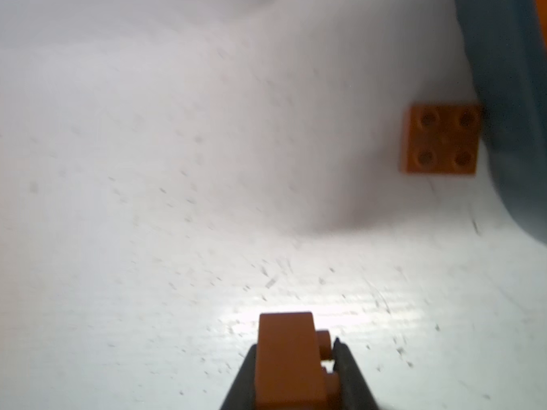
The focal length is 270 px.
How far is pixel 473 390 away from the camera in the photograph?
5.81 inches

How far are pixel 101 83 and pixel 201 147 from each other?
3.14 inches

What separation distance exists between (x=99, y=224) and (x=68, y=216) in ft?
0.088

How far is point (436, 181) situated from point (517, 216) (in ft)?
0.125

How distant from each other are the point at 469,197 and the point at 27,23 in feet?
0.971

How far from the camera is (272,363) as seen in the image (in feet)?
0.272

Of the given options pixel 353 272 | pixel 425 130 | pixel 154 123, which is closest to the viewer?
pixel 425 130

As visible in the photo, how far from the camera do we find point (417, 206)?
0.143 metres

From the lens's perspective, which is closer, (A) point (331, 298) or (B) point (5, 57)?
(A) point (331, 298)

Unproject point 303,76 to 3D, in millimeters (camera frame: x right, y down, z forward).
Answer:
(18, -68, 152)

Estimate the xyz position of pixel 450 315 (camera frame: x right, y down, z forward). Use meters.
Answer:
(0.101, 0.059, 0.146)

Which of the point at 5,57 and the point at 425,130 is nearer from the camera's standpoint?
the point at 425,130

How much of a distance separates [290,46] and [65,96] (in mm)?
157

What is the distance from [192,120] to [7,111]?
0.146 m

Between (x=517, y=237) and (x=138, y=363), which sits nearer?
(x=517, y=237)

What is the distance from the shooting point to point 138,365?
21.3cm

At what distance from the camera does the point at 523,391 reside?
0.460 ft

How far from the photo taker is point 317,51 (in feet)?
0.484

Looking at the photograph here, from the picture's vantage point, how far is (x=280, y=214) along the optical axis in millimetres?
166

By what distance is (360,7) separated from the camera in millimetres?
138

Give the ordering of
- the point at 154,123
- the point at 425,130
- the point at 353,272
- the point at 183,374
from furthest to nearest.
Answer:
1. the point at 183,374
2. the point at 154,123
3. the point at 353,272
4. the point at 425,130

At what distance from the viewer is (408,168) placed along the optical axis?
12.5cm

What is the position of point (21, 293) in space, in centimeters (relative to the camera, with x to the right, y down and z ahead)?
(-19.7, 6.5, 23.5)
